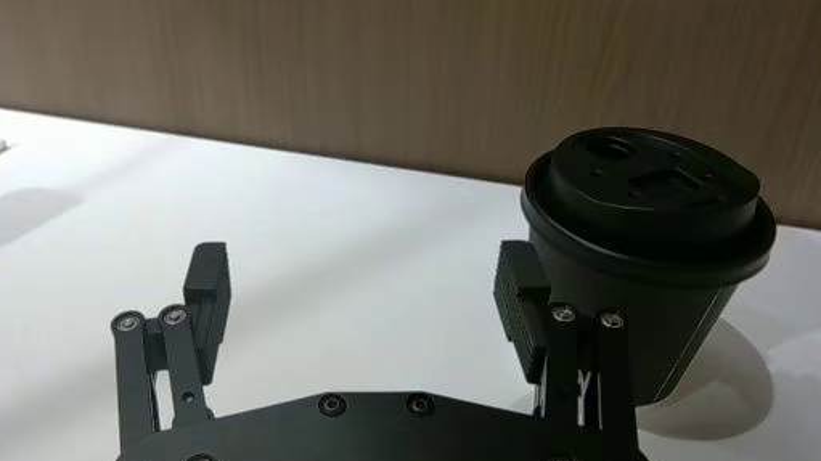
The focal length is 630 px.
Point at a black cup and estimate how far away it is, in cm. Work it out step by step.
Location: (649, 225)
Edges: (572, 135), (718, 317)
Span in pixels = √((718 − 572)² + (317 − 135)²) = 233 px
True span ≈ 8.5 cm
Depth = focal length × true span / span in pixels = 630 × 8.5 / 233 = 23.0 cm
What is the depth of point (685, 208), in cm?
21.3
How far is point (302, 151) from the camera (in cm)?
46.9
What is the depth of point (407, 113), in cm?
42.6
